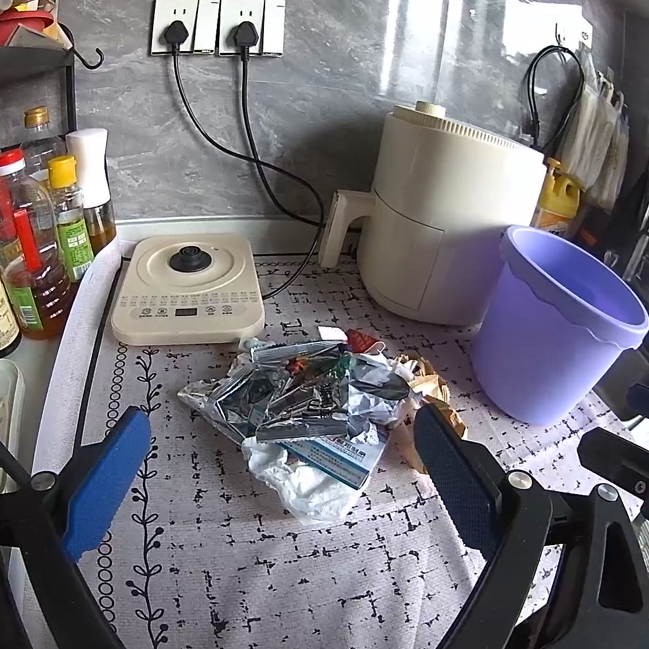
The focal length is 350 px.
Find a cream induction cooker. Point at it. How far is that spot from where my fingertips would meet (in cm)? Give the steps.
Where the fingertips would meet: at (278, 404), depth ~ 13.1 cm
Cream induction cooker: at (189, 290), depth ~ 41.2 cm
Forward = object depth - fingertip depth = 41.2 - 13.1 = 28.1 cm
Right of the fingertips ~ -10.7 cm
Down from the fingertips ~ -6.2 cm
Total distance = sqrt(forward**2 + right**2 + down**2) = sqrt(28.1**2 + (-10.7)**2 + (-6.2)**2) = 30.7 cm
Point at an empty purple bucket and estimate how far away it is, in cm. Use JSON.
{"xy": [562, 324], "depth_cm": 23.0}
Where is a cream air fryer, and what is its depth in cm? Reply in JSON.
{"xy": [447, 215], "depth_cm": 34.5}
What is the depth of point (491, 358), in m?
0.328
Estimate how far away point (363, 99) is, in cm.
45.2
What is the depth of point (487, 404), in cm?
33.7
